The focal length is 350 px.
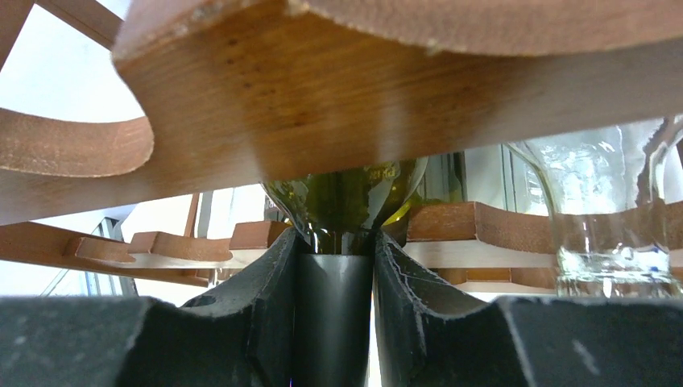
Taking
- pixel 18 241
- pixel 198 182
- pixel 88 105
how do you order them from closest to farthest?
pixel 198 182
pixel 18 241
pixel 88 105

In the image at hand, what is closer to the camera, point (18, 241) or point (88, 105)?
point (18, 241)

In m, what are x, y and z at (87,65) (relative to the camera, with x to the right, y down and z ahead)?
(-0.314, -0.161, 0.430)

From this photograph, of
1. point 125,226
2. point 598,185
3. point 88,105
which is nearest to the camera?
point 598,185

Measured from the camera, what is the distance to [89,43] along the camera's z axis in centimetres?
41.8

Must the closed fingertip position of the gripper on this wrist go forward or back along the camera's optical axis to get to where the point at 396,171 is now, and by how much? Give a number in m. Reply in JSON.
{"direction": "back", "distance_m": 0.028}

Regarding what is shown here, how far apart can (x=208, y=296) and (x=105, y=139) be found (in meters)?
0.047

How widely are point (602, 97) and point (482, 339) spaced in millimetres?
32

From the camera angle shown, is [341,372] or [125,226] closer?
[341,372]

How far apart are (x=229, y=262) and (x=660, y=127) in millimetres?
204

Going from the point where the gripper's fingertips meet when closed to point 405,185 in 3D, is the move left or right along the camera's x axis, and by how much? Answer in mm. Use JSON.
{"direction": "right", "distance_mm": 26}

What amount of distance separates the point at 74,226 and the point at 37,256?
13.85 inches

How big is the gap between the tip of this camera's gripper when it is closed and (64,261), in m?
0.252

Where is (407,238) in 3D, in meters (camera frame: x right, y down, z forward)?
(0.026, 0.017, 0.133)

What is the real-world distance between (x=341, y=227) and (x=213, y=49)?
0.284ft

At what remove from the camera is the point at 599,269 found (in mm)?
102

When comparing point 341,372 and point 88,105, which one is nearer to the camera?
point 341,372

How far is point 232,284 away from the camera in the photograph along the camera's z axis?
0.086m

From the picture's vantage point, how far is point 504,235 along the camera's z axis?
0.124m

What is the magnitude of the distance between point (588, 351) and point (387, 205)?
95 mm

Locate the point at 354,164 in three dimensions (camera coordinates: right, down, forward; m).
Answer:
(0.003, -0.005, 0.062)

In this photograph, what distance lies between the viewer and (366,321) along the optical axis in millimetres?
122

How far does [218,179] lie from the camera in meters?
0.075

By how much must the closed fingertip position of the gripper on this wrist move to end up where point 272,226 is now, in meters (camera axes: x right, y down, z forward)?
(-0.031, -0.001, 0.022)

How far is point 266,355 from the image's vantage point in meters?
0.068

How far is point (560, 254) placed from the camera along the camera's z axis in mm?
111

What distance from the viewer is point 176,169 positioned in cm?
7.3
